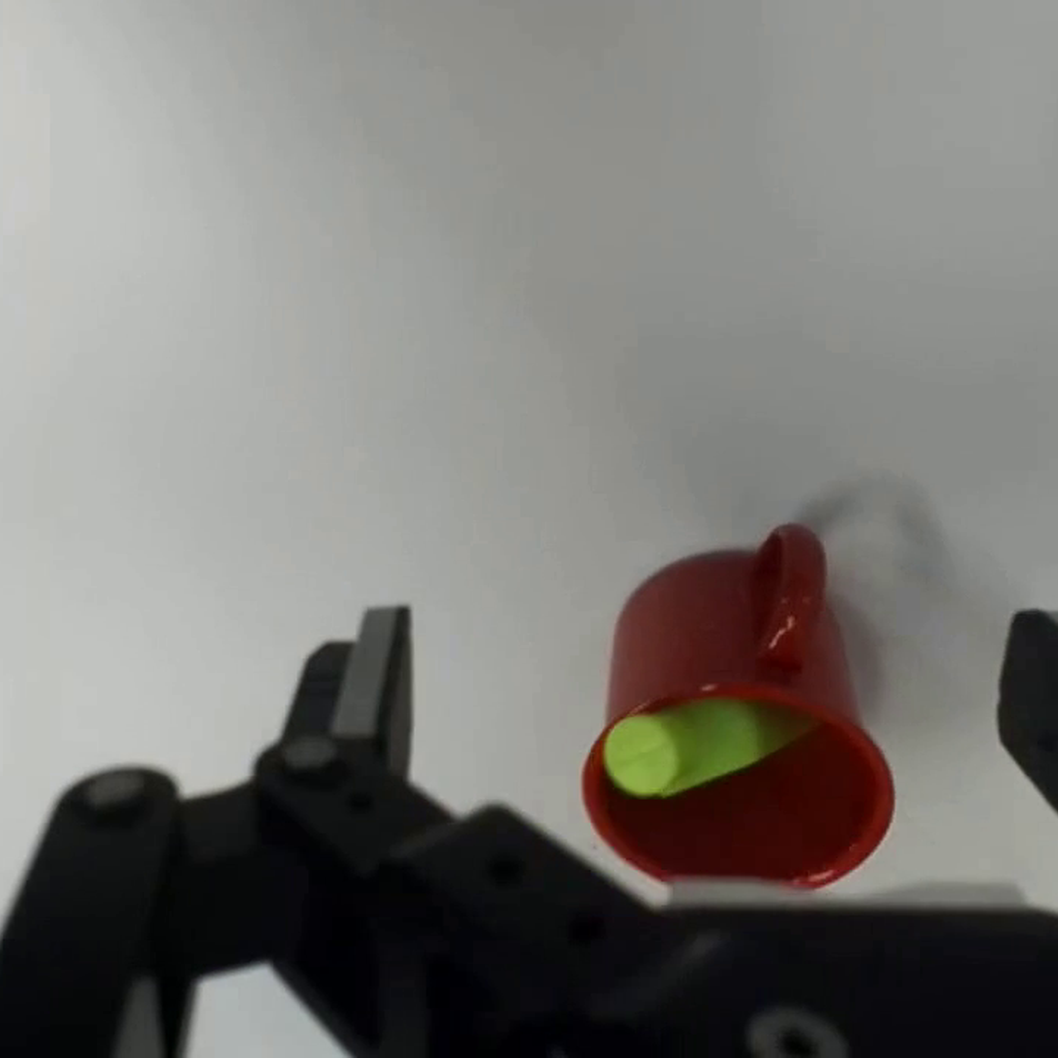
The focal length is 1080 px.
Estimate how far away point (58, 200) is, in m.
0.355
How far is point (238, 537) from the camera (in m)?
0.418
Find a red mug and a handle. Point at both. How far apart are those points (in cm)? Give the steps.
Red mug: at (728, 634), depth ≈ 34.1 cm
Handle: at (786, 567), depth ≈ 35.0 cm
Difference in the image plane ≈ 2.9 cm
Depth difference = 35.0 − 34.1 = 0.9 cm
Distance = √(difference in the image plane² + depth difference²) = √(2.9² + 0.9²) = 3.0 cm
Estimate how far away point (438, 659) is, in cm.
43.7
